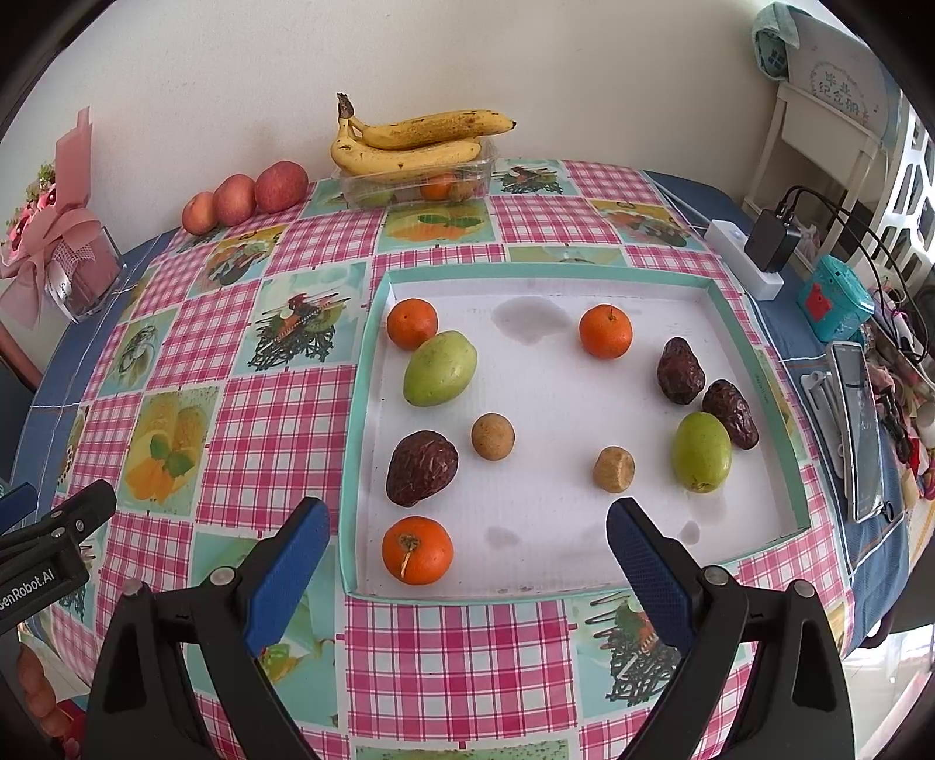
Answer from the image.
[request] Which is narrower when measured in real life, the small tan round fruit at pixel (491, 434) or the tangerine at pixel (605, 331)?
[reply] small tan round fruit
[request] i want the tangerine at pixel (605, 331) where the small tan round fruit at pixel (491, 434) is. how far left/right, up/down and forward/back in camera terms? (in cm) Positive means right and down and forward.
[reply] [-8.0, 6.5, -2.9]
